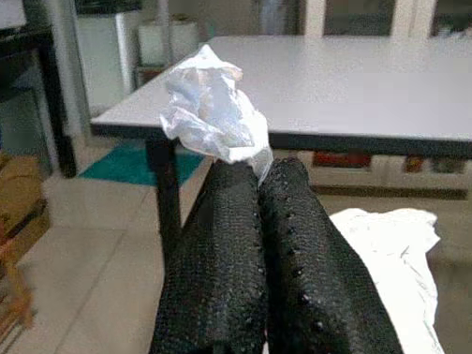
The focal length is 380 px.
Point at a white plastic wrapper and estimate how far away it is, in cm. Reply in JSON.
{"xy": [213, 117], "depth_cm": 9.0}
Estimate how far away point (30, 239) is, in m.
1.243
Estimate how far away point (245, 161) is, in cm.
8.8
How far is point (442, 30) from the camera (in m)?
1.290
